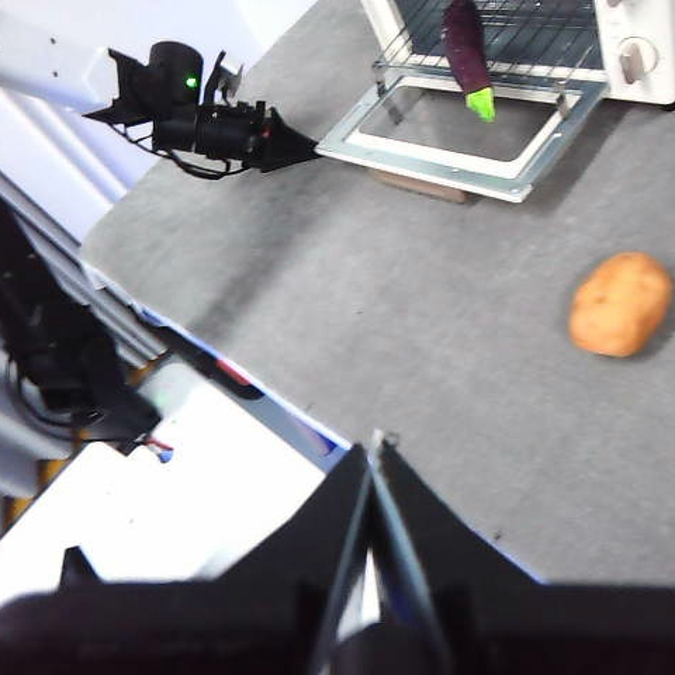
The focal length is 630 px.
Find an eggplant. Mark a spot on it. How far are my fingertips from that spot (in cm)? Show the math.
Where the fingertips would meet: at (373, 457), depth ≈ 13.4 cm
Eggplant: at (464, 54), depth ≈ 62.3 cm
Ahead = object depth − fingertip depth = 62.3 − 13.4 = 48.9 cm
Right of the fingertips ≈ 8.9 cm
Down from the fingertips ≈ -30.1 cm
Total distance = √(ahead² + right² + down²) = √(48.9² + 8.9² + (-30.1)²) = 58.1 cm
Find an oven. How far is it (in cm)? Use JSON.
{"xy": [616, 34], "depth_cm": 55.7}
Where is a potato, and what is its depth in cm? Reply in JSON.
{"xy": [619, 301], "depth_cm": 46.4}
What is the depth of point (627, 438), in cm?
46.2
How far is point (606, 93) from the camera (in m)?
0.62
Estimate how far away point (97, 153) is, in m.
1.52
